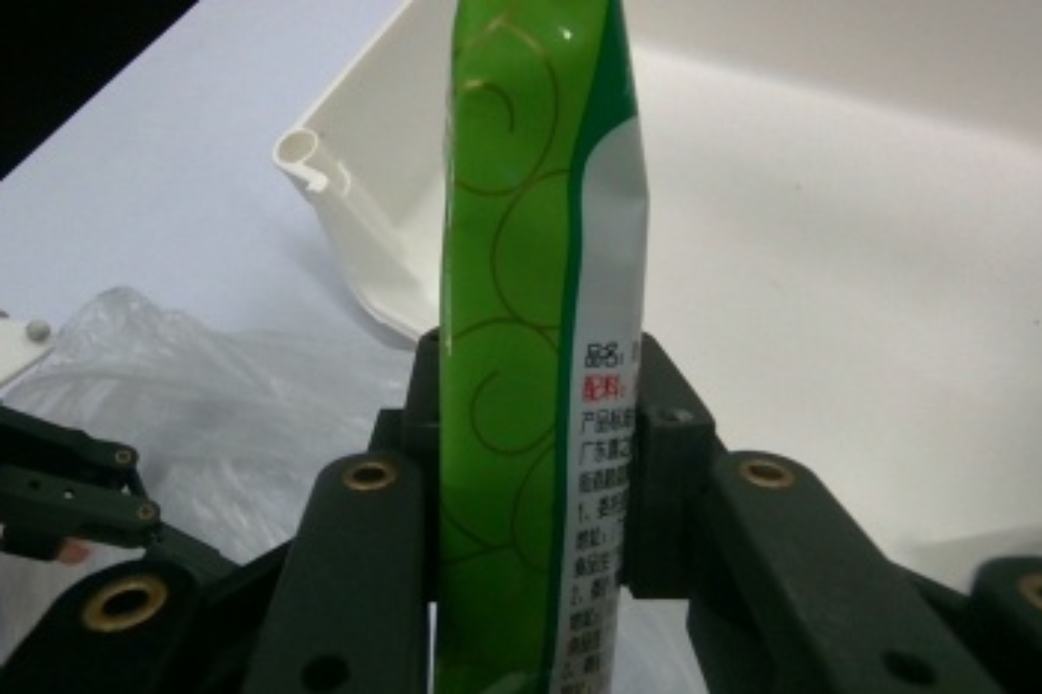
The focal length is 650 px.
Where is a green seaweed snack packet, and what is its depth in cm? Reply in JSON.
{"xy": [544, 170], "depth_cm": 6.6}
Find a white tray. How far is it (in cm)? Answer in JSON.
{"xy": [886, 143], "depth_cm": 27.2}
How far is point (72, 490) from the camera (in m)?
0.211
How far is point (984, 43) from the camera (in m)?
0.239
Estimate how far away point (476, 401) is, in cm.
7.2
